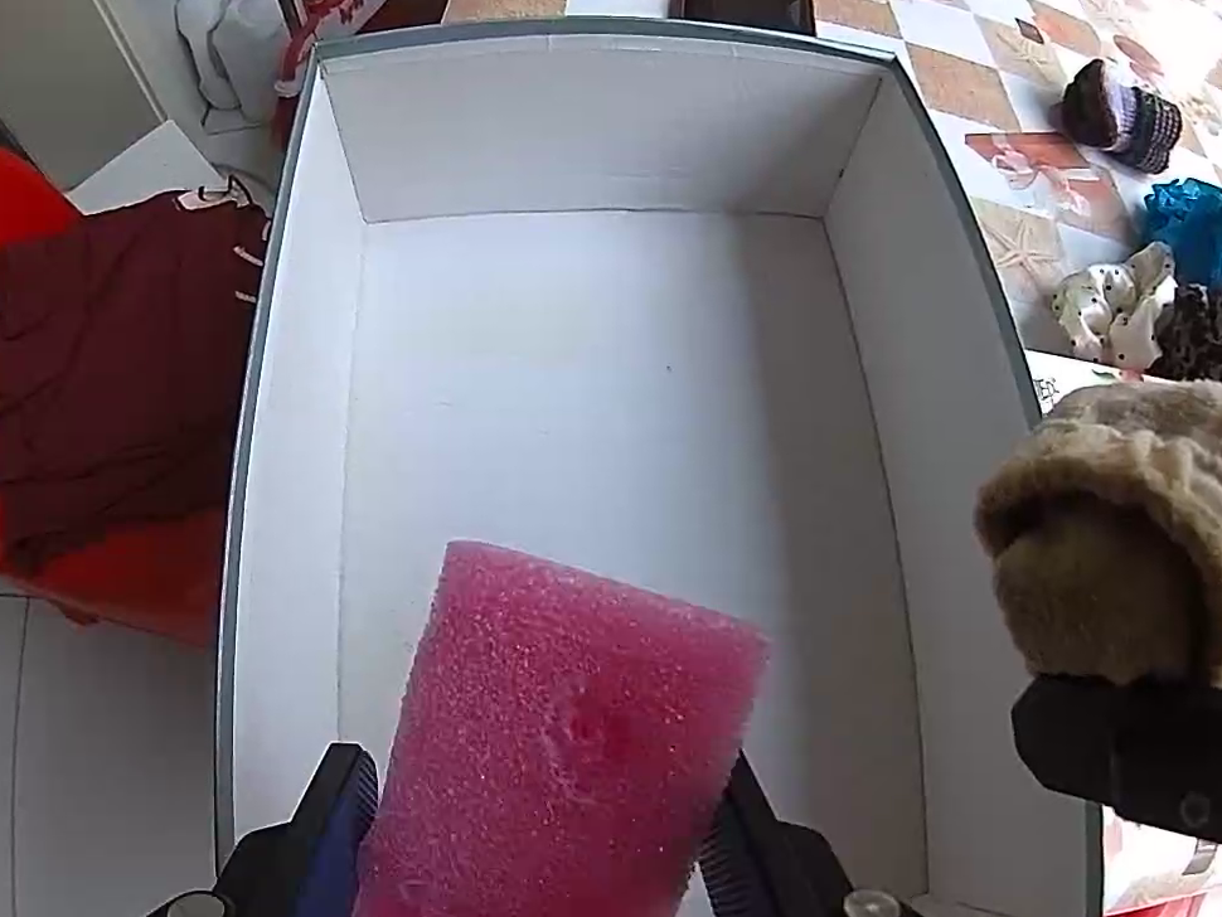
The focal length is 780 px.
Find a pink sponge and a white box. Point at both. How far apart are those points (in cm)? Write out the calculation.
Pink sponge: at (573, 711), depth ≈ 10.3 cm
White box: at (644, 301), depth ≈ 29.0 cm
Gap in the image plane ≈ 13.0 cm
Depth gap = 29.0 − 10.3 = 18.7 cm
Total distance = √(gap in the image plane² + depth gap²) = √(13.0² + 18.7²) = 22.8 cm
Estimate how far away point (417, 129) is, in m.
0.252
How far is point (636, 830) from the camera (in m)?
0.101
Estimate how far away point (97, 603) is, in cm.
57.0
